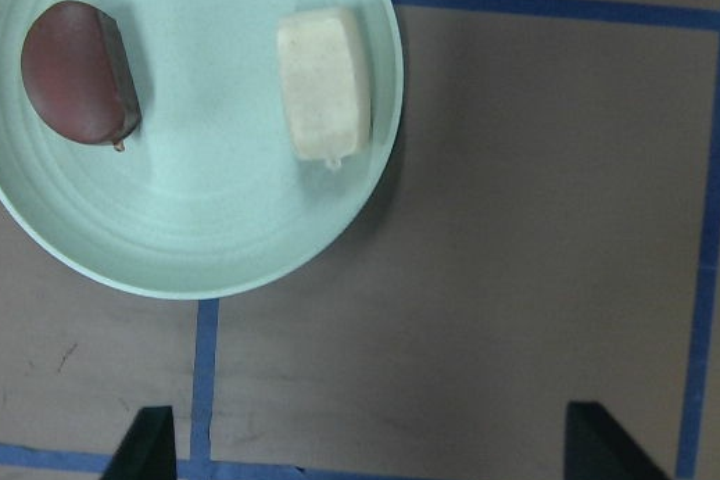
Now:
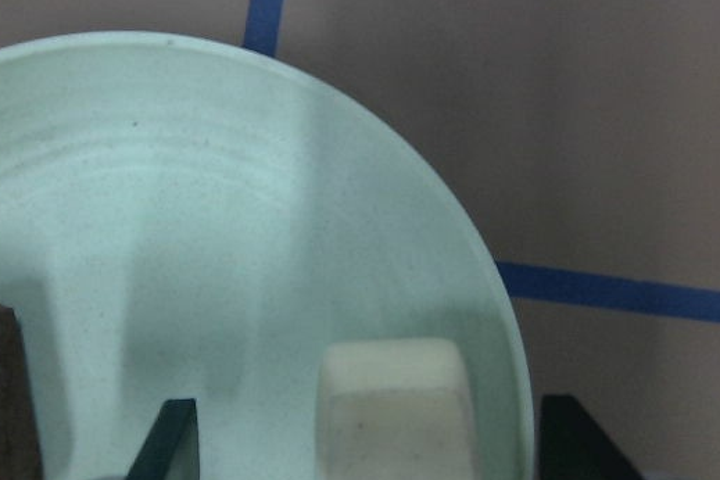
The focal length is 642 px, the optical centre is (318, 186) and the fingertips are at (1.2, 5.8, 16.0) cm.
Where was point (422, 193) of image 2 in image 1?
out of view
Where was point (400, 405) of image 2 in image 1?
[312, 30]
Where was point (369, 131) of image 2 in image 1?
out of view
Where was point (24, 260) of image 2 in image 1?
out of view
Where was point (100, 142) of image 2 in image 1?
out of view
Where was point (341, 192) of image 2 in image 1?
out of view
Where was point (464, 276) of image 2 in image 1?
out of view
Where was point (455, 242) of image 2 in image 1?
out of view
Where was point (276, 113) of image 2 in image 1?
out of view
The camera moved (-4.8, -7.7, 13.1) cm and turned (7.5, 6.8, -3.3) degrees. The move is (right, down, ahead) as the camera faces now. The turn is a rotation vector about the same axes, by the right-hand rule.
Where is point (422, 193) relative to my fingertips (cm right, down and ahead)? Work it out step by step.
Same point in image 1: out of view, so can't triangulate
Depth ≈ 16.6 cm
Right of the camera = (x − centre x) × depth / focal length = (422 − 318) × 16.6 / 642 = 2.7 cm
Down from the camera = (y − centre y) × depth / focal length = (193 − 186) × 16.6 / 642 = 0.2 cm
Offset = (right, down, depth) − fingertips = (2.7, 0.2, 16.6) − (1.2, 5.8, 16.0) = (1.5, -5.6, 0.6) cm
Would closing now pinch that exact spot? no
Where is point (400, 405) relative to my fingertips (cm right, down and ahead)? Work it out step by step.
Same point in image 1: (312, 30)
Lens distortion: small
Corrected for the turn = (312, 30) rotated by (-7.5, -6.8, 3.3) degrees = (243, 114)
Parallax in y = 114 − 405 = -291 px
Pixels from centre = 114 − 186 = -72 px
Depth = (focal length × move down − pixels from centre × move ahead) / parallax = (642 × (-7.7) − (-72) × 13.1) / (-291) = (-4943.4 − (-943.2)) / (-291) = -4000.2 / (-291) = 13.7 cm
Right of the camera = (x − centre x) × depth / focal length = (400 − 318) × 13.7 / 642 = 1.7 cm
Down from the camera = (y − centre y) × depth / focal length = (405 − 186) × 13.7 / 642 = 4.7 cm
Offset = (right, down, depth) − fingertips = (1.7, 4.7, 13.7) − (1.2, 5.8, 16.0) = (0.5, -1.1, -2.3) cm
Would closing now pinch that exact spot? maybe
